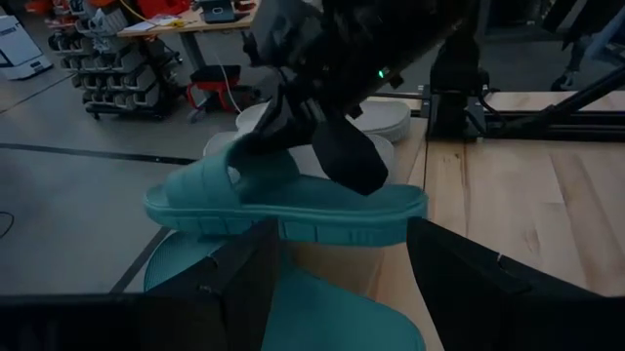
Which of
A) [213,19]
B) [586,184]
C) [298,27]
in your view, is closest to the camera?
[298,27]

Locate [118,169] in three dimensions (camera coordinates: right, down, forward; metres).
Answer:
(-1.474, -0.068, 2.361)

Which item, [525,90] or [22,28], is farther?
[22,28]

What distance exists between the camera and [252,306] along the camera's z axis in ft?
0.253

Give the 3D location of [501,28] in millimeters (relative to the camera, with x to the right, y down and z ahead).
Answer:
(1317, -1055, 2204)

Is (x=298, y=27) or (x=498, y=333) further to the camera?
(x=298, y=27)

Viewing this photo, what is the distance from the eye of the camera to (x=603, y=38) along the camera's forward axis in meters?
1.649

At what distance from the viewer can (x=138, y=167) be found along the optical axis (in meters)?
2.332

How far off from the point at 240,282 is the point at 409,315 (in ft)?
1.292

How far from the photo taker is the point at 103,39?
7.889 feet

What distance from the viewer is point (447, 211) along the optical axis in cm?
51.5

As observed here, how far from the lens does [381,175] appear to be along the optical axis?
21.8 cm

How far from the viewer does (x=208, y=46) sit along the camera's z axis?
2843mm

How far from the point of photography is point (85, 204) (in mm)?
2096

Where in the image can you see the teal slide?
(292,199)

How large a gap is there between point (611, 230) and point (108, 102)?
3.410 m

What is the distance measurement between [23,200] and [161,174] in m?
1.029

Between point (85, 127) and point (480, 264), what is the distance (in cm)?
371.7
